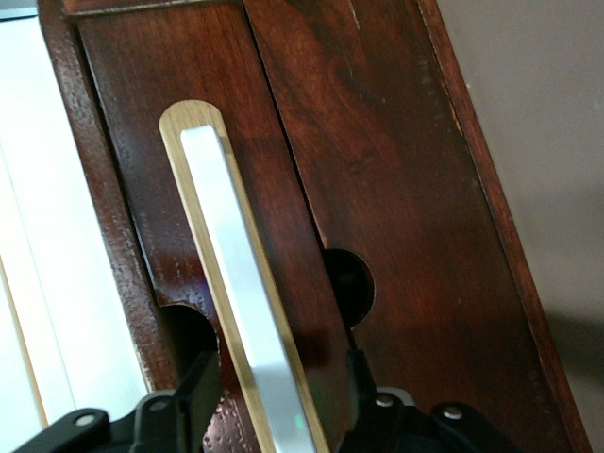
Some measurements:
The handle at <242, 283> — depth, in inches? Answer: About 5.7in.
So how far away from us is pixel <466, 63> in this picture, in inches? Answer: About 8.0in.
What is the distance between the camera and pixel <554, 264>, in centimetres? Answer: About 18.9cm.
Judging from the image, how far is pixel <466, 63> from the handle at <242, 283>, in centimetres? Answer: About 17.2cm.
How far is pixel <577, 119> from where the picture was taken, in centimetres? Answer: About 15.6cm.
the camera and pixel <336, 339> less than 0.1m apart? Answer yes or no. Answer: No.
